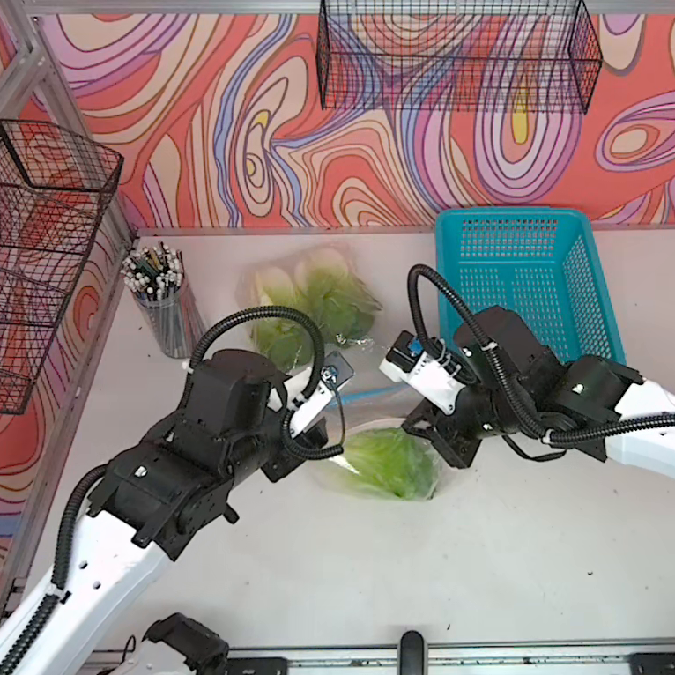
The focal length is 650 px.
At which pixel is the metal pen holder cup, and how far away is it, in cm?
(153, 271), 95.5 cm
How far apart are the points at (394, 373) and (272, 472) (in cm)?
16.1
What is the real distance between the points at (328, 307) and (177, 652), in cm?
50.2
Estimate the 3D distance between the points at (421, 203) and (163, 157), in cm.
46.9
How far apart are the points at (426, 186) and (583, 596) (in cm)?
71.9
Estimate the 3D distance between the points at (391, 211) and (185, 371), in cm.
75.1
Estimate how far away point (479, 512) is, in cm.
90.4
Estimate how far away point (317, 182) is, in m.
1.18
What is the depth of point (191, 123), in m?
1.09
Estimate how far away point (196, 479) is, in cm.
50.0
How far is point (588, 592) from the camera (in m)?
0.83
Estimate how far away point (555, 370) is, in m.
0.61
